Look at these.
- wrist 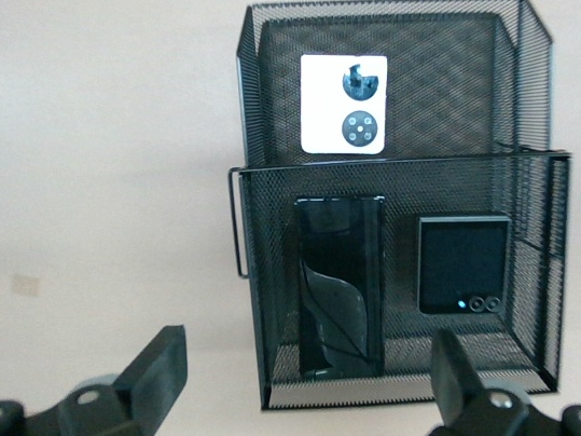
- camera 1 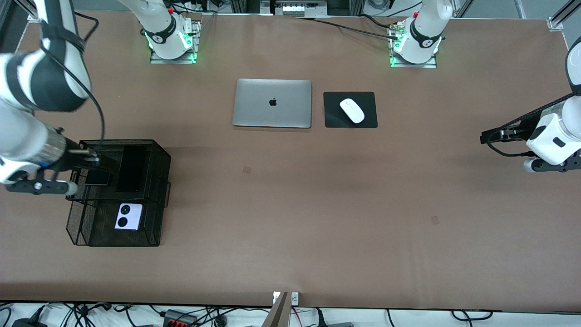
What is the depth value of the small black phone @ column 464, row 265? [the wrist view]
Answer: 0.335 m.
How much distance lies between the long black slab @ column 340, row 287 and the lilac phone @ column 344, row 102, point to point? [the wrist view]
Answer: 0.157 m.
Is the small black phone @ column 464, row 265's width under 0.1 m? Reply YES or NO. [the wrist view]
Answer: YES.
